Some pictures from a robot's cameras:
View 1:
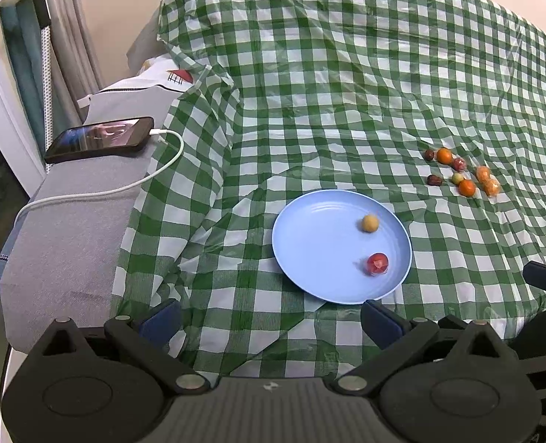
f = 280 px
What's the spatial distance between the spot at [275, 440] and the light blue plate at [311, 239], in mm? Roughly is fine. 359
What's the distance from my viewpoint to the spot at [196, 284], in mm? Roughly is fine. 351
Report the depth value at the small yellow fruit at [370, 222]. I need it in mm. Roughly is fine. 391
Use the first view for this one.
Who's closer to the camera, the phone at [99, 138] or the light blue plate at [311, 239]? phone
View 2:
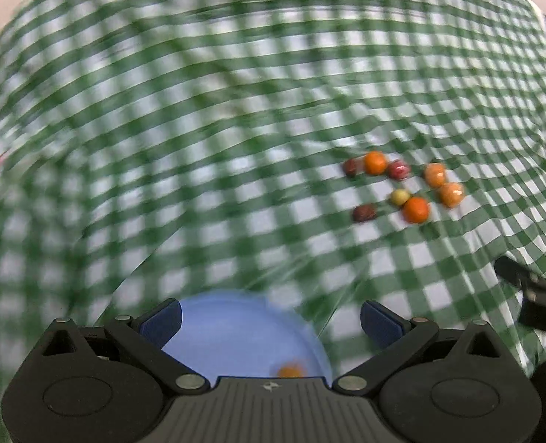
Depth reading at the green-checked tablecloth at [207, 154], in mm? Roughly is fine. 435
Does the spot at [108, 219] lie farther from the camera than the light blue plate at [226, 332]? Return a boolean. true
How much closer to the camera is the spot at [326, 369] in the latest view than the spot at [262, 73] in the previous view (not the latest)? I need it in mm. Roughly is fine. 370
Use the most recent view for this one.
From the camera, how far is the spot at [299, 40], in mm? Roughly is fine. 428
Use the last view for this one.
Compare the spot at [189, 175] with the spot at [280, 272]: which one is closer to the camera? spot at [280, 272]
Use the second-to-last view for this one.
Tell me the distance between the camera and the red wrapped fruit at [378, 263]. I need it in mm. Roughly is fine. 337
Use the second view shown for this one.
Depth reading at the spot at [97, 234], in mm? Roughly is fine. 354
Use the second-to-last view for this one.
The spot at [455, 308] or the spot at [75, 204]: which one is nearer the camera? spot at [75, 204]
